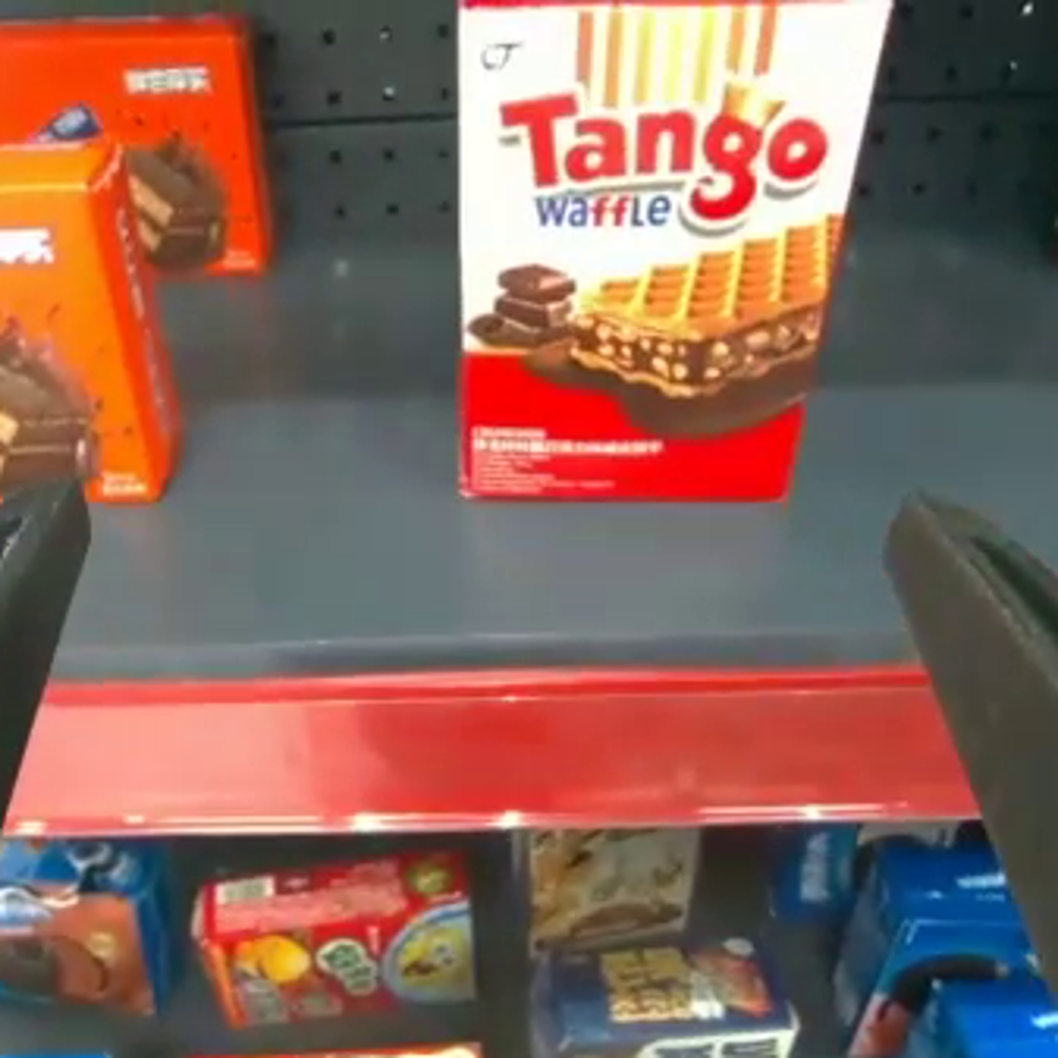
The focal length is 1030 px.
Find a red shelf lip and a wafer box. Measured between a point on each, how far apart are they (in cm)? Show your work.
Red shelf lip: at (409, 751), depth ≈ 26.0 cm
Wafer box: at (660, 114), depth ≈ 24.5 cm
Difference across the image ≈ 16.7 cm
Depth difference = 26.0 - 24.5 = 1.5 cm
Total distance = √(difference across the image² + depth difference²) = √(16.7² + 1.5²) = 16.8 cm
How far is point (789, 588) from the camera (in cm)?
27.9
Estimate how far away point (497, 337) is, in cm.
28.7
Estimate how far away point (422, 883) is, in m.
0.608
